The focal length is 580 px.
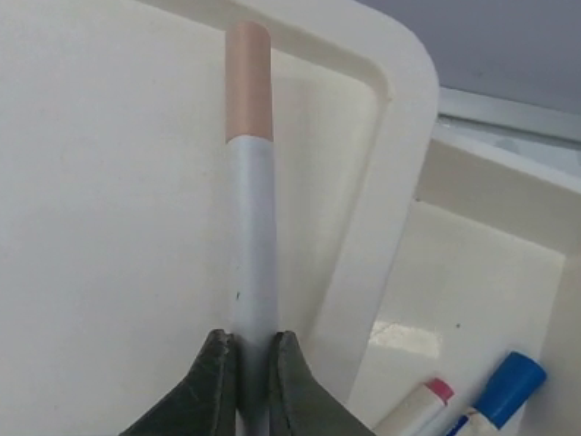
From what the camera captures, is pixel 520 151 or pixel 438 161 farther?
pixel 520 151

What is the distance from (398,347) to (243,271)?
0.13m

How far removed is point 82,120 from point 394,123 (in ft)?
0.31

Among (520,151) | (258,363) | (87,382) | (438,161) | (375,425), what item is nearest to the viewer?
(258,363)

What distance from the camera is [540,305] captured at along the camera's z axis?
25.4cm

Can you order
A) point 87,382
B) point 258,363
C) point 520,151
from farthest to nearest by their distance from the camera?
point 520,151
point 87,382
point 258,363

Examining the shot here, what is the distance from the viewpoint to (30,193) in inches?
6.71

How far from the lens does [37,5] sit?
182mm

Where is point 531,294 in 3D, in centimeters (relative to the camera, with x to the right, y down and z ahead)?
(10.5, 3.4, 25.5)

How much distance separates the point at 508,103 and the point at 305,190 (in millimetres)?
330

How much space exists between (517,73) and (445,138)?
26.6 cm

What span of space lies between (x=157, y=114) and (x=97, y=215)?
0.117ft

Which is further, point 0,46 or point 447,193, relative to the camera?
point 447,193

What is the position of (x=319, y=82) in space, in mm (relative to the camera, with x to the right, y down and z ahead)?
(9, -41, 182)

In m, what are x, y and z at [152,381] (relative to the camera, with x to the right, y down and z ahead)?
(-0.040, 0.047, 0.162)

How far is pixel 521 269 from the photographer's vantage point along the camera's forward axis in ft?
0.84

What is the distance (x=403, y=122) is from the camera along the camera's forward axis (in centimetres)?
17.1

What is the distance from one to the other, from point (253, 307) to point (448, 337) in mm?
139

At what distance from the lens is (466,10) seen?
1.204 feet

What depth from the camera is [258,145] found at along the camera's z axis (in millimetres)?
144

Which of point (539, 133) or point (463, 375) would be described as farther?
point (539, 133)

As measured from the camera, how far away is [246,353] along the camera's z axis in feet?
0.44

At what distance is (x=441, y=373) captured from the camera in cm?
24.5
